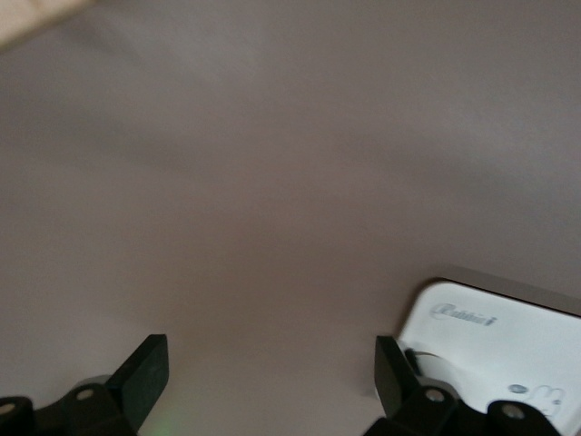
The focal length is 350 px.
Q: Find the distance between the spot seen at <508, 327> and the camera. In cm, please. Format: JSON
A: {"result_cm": 47.9}
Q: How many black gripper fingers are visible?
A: Two black gripper fingers are visible.
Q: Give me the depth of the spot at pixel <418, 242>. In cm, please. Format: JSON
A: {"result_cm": 45.1}
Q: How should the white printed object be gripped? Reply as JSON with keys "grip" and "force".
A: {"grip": "by its opposite edges", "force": "gentle"}
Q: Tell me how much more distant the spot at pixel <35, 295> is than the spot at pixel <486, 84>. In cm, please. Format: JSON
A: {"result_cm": 13.3}
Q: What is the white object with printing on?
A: a plain greyish surface
